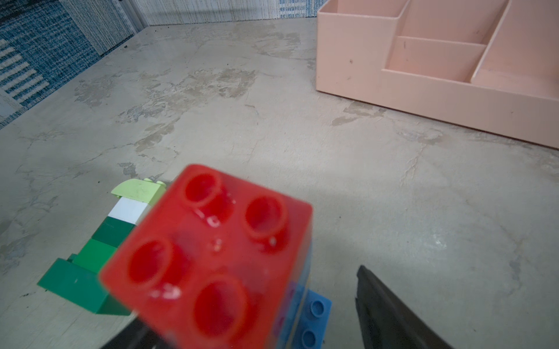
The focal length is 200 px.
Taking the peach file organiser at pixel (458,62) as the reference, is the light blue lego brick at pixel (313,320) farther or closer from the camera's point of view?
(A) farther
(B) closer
B

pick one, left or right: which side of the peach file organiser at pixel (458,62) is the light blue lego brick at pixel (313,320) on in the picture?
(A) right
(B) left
B

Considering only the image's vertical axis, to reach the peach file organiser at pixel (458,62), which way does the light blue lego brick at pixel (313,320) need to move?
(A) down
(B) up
B

